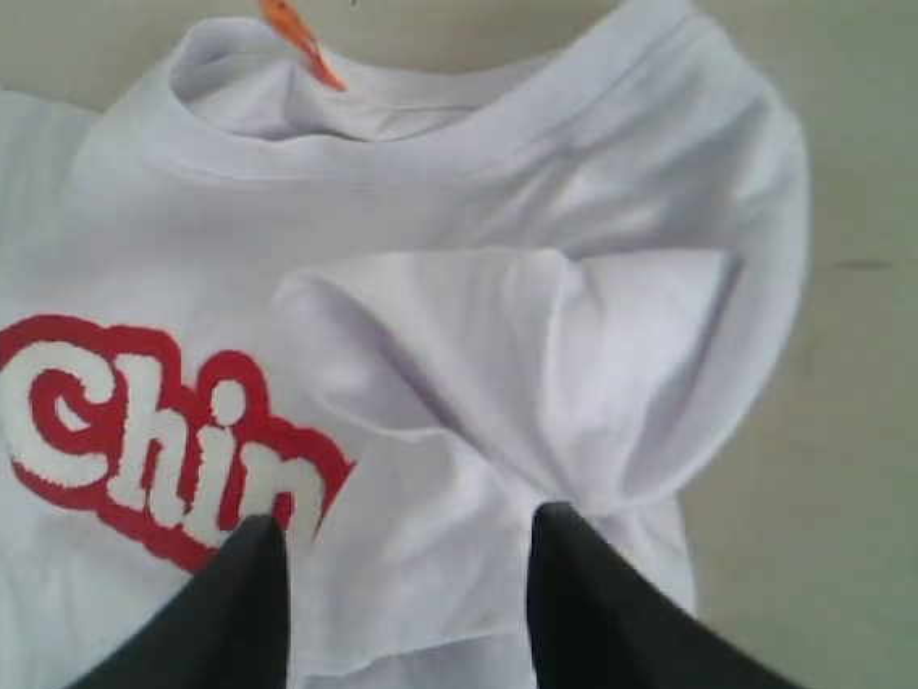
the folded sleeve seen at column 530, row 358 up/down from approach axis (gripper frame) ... Up: 1.2 cm.
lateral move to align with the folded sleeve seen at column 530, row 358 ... Right: 2.8 cm.
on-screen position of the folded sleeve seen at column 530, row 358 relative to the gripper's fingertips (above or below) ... Above.
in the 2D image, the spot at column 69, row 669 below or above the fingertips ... Below.
